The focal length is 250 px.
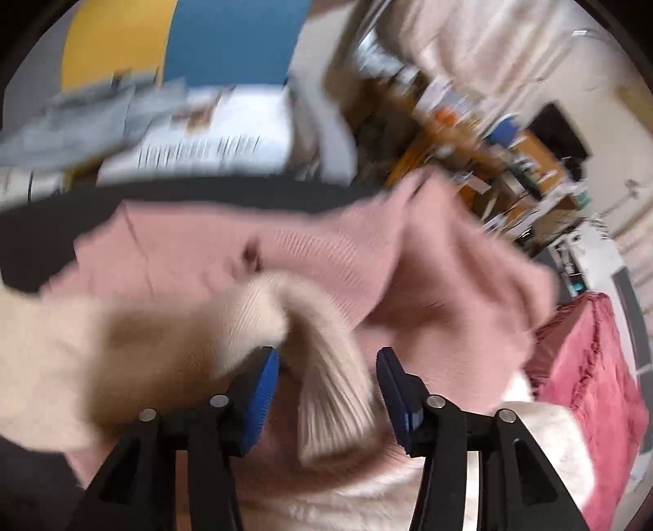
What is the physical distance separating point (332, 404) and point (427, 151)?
2.729 feet

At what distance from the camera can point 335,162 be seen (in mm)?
405

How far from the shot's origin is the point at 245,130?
0.462 m

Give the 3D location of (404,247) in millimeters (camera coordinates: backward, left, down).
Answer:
(-192, -62, -31)

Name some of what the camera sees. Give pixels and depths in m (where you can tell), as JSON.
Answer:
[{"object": "dusty pink sweater", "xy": [327, 253], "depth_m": 0.170}, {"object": "deep pink fabric", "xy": [591, 368]}]

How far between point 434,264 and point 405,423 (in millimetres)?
141

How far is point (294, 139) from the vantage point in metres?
0.507

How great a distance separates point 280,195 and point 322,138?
0.708 feet

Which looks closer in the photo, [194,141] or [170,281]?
[170,281]

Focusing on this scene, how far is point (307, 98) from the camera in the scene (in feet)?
1.601

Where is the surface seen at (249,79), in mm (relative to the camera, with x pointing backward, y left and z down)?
(-521, 221, -601)

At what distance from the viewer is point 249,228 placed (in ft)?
0.701

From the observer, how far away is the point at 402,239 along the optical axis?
7.69 inches

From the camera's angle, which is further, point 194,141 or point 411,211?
point 194,141

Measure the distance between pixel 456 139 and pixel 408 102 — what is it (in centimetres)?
22.6

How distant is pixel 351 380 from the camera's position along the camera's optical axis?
0.095 metres

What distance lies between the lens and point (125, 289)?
16.0 cm

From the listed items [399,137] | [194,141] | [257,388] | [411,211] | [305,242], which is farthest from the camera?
[399,137]
